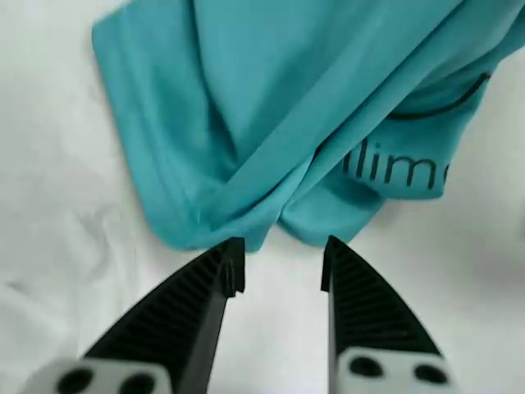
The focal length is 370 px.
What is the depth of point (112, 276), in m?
0.200
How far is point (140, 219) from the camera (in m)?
0.200
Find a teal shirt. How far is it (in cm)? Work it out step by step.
Pixel: (270, 107)
Endpoints: (116, 126), (466, 126)
Span in the image = 466 − 116 = 350 px
Physical span ≈ 17.4 cm
Depth = focal length × physical span / span in the image = 370 × 17.4 / 350 = 18.4 cm
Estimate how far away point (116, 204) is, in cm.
20.0
